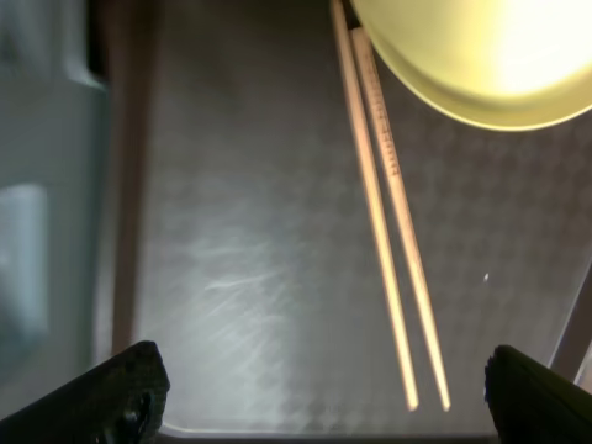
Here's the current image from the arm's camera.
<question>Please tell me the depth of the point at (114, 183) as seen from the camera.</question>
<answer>18.9 cm</answer>
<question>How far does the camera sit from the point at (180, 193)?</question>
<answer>19.8 cm</answer>
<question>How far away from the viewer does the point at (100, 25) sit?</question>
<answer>16.7 cm</answer>
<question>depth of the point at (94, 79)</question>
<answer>17.3 cm</answer>
